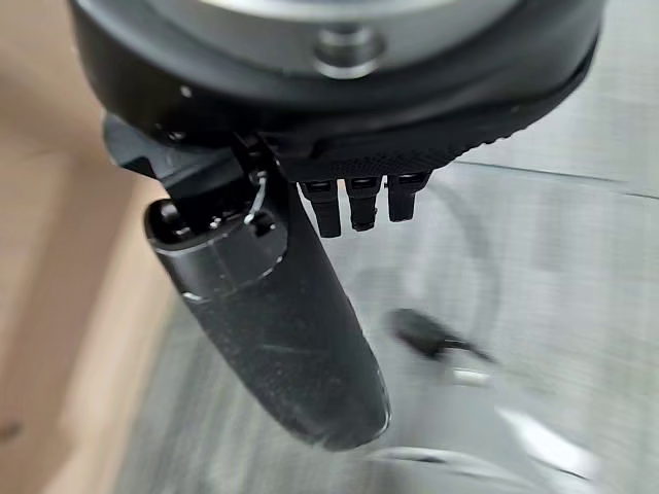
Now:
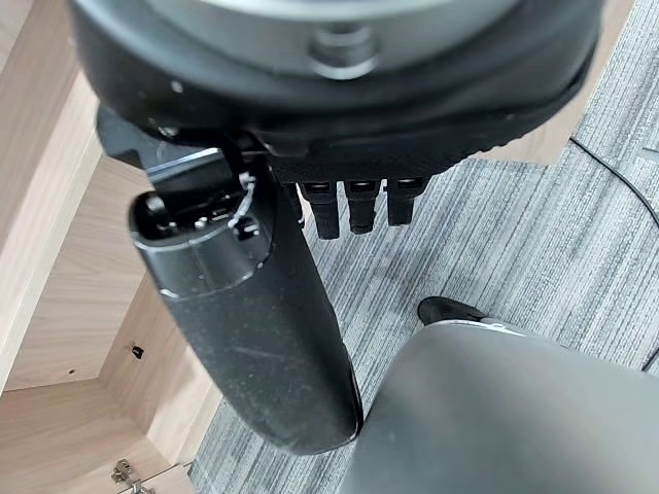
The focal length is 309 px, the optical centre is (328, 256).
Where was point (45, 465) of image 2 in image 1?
out of view
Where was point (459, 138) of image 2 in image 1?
on the gripper
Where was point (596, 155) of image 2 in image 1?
hidden
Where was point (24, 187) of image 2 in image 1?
out of view
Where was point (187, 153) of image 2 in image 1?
moved
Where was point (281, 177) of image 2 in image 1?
on the gripper
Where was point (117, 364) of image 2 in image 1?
out of view
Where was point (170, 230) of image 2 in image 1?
on the gripper
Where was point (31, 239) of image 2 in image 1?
out of view
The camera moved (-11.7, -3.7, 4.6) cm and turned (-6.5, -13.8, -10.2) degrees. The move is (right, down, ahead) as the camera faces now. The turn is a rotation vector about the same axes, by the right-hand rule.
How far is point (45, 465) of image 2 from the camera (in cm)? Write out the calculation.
Match in image 1: out of view, so can't triangulate
Depth ~ 53.3 cm
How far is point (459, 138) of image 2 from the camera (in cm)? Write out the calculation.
Match in image 1: it moves with the camera, so can't triangulate
Depth ~ 6.1 cm
